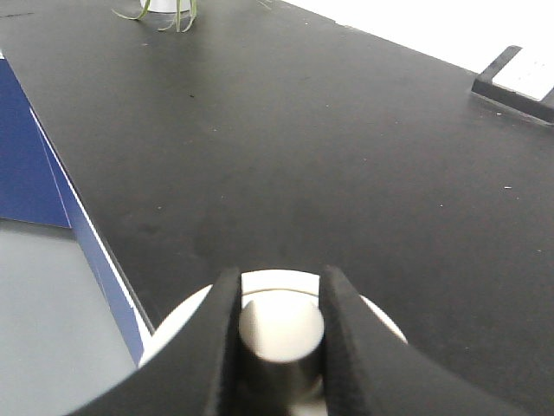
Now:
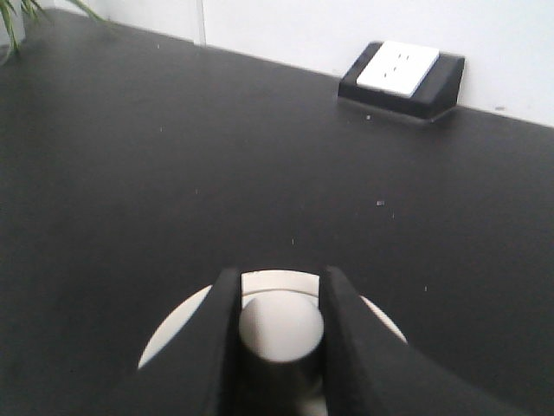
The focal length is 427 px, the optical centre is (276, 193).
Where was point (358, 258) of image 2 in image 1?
[490, 224]
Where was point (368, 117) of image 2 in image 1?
[498, 114]
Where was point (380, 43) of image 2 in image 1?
[518, 49]
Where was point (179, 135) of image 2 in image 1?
[342, 112]
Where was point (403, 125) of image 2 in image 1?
[530, 125]
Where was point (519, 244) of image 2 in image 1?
out of view
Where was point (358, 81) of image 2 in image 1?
[494, 80]
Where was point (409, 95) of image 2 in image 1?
[539, 99]
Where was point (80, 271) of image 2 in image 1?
[301, 202]
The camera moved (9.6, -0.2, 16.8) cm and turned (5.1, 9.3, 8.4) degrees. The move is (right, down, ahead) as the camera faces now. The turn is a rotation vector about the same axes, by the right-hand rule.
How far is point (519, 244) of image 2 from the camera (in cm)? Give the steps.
Same point in image 1: out of view, so can't triangulate
Depth: about 34.3 cm
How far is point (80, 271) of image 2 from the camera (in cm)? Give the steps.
Same point in image 1: (301, 202)
Lens distortion: small
Corrected for the turn = (301, 202) rotated by (-5.1, -9.3, -8.4) degrees = (236, 242)
Parallax in x = 236 - 80 = 156 px
Pixels from centre = 236 - 276 = -40 px
Depth = (focal length * move right - pixels from centre * move ahead) / parallax = (427 * 9.6 - (-40) * 16.8) / 156 = (4099.2 - (-672)) / 156 = 4771.2 / 156 = 30.6 cm
